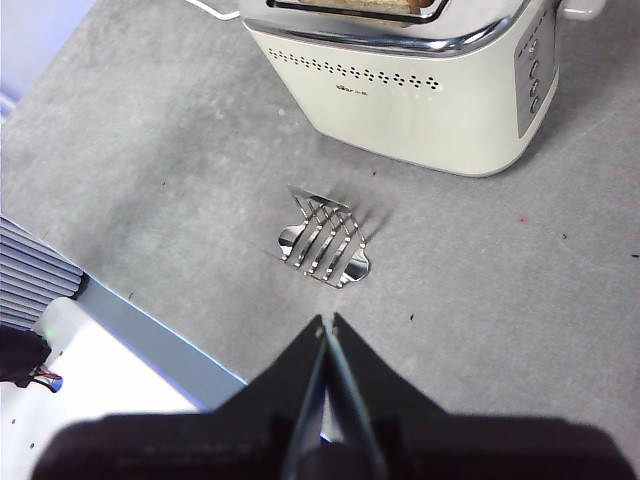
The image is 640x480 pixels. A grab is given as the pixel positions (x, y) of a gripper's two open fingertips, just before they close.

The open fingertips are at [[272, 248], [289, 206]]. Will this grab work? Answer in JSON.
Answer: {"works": false, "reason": "misses"}

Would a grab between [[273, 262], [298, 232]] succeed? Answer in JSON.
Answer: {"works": false, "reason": "misses"}

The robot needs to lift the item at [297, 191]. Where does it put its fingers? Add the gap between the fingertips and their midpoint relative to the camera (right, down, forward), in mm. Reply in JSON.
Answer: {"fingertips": [[314, 220], [329, 197]], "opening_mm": 30, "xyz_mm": [-6, -32, 484]}

